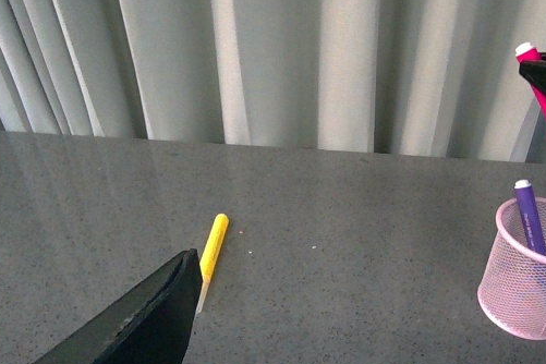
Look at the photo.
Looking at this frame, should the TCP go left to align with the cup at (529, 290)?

Nope.

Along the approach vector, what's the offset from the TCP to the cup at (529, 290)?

Still 183 mm.

